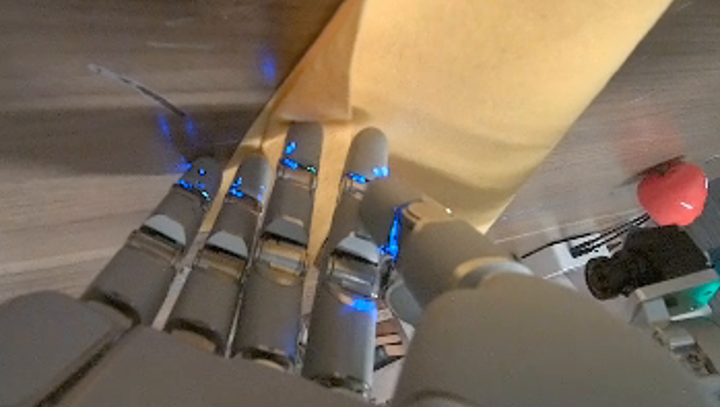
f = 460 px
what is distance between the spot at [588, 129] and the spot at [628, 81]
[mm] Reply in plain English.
Straight-line distance, the spot at [588, 129] to the spot at [628, 81]: 56 millimetres.

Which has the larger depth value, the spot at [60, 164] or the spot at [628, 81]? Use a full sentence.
Checking the spot at [60, 164] against the spot at [628, 81], the farther from the camera turns out to be the spot at [628, 81].

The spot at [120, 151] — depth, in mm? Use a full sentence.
The spot at [120, 151] is at a depth of 154 millimetres.

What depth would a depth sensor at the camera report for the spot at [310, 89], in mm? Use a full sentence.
The estimated depth of the spot at [310, 89] from the camera is 152 millimetres.

